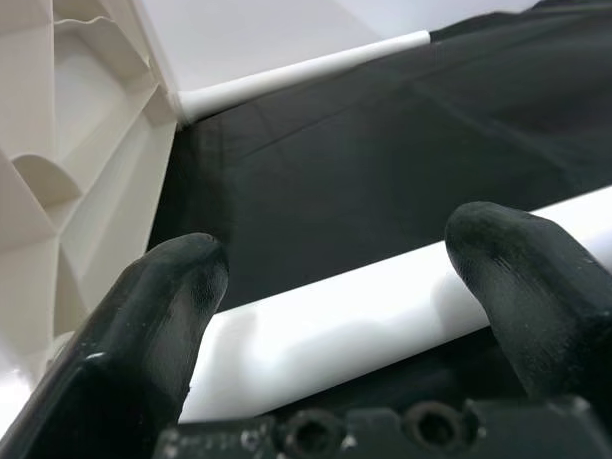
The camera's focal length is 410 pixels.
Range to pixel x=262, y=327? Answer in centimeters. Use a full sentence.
The camera sees pixel x=262, y=327 at a depth of 13.3 cm.

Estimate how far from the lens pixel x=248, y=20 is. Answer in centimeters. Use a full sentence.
The range from the camera to pixel x=248, y=20 is 54.8 cm.

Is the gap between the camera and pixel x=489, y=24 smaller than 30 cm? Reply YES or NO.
NO.

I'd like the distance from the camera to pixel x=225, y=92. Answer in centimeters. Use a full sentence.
Measured from the camera, pixel x=225, y=92 is 56.5 cm away.

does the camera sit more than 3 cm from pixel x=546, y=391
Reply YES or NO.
YES.

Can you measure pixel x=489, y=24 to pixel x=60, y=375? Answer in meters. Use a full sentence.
A straight line from pixel x=489, y=24 to pixel x=60, y=375 would be 0.762 m long.

